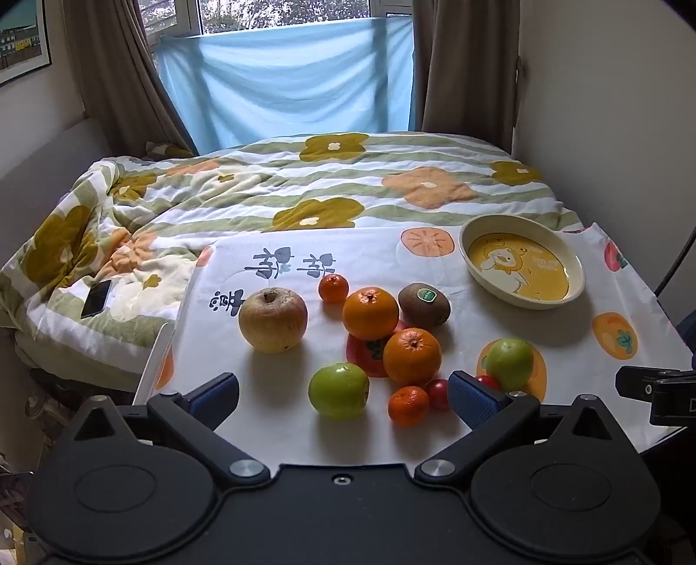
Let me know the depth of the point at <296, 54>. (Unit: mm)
About 1255mm.
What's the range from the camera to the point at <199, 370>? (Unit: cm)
About 34.2cm.
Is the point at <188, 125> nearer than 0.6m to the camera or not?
No.
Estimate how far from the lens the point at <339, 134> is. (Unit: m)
About 1.278m.
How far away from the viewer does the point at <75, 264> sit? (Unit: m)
About 0.751m.
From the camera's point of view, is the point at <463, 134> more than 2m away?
No.
